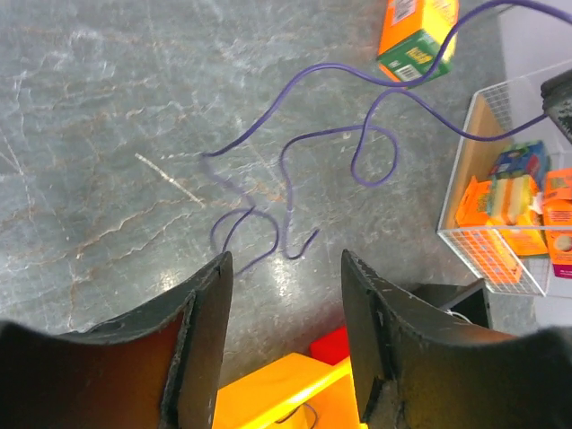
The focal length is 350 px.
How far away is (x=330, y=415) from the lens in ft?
1.02

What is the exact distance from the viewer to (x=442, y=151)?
54.7 centimetres

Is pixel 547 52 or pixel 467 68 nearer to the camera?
pixel 467 68

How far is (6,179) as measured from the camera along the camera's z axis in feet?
0.75

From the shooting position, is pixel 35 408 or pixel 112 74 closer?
pixel 35 408

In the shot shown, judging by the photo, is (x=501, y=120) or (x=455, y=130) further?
(x=501, y=120)

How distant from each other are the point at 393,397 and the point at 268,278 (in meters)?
0.27

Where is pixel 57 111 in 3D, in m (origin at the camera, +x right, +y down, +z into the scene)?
(-0.161, -0.072, 0.248)

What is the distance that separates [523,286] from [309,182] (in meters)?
0.42

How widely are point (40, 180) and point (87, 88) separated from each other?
0.251ft

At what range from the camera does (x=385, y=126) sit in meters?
0.47

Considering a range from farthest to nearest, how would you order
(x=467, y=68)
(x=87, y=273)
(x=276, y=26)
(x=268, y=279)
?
(x=467, y=68) > (x=276, y=26) > (x=268, y=279) > (x=87, y=273)

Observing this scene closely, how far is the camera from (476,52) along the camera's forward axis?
0.66m

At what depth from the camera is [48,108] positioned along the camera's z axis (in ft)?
0.80

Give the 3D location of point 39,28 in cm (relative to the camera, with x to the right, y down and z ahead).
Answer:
(-17.2, -13.0, 24.7)

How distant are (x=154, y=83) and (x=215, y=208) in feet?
0.38

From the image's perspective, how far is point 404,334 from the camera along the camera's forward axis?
0.07m

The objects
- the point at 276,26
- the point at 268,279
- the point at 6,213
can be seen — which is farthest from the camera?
the point at 276,26

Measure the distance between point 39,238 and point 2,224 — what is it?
0.071 feet

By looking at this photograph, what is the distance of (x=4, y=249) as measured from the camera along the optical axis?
0.22 m

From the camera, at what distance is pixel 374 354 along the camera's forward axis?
0.09 m

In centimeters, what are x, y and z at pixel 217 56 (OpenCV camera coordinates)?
(-6.4, -14.7, 32.8)

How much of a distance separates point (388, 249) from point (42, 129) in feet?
1.23
